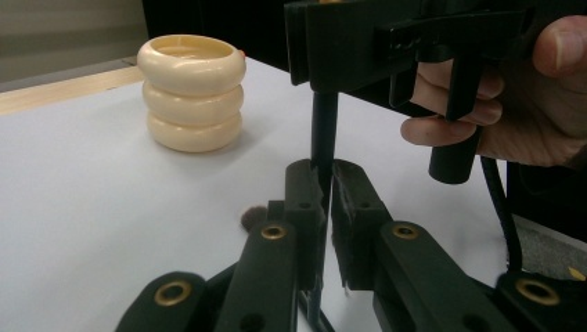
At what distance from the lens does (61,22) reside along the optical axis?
4.128 feet

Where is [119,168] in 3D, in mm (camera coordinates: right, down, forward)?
(-166, 2, 285)

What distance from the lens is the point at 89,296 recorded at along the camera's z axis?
0.609 feet

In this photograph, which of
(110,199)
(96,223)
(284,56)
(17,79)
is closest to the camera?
(96,223)

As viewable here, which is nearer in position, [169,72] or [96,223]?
[96,223]

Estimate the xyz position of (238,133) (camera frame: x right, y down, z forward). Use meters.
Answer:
(-0.064, -0.039, 0.351)

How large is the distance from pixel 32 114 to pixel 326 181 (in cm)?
39.1

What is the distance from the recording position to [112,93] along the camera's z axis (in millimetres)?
400

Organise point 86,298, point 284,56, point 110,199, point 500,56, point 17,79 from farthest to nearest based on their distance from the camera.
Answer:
point 17,79
point 284,56
point 110,199
point 86,298
point 500,56

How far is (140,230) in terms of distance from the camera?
0.23 metres

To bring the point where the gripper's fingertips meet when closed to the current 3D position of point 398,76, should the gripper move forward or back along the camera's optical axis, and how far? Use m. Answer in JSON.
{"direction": "forward", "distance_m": 0.035}

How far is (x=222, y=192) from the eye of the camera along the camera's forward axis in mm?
280

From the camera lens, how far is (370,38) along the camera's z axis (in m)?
0.09

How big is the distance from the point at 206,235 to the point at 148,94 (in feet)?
0.51

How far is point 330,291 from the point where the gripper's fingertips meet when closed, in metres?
0.13

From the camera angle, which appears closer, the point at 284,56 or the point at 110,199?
the point at 110,199

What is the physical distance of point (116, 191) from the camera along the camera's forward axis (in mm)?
260

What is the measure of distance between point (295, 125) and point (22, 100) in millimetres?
357

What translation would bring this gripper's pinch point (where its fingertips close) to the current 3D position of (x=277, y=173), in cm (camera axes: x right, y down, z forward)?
(-2.6, 0.0, 20.5)

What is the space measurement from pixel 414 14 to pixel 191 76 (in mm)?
218

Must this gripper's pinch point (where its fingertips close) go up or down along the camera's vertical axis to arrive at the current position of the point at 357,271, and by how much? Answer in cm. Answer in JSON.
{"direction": "down", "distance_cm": 1.7}

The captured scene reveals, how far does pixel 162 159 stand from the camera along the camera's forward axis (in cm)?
30.5

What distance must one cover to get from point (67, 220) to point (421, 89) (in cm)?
26.7

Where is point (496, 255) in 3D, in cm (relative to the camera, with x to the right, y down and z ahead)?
(18.7, 8.2, 27.4)

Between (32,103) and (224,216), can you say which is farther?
(32,103)

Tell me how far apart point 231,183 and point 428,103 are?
0.19 m

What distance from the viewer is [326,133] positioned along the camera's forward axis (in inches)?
3.69
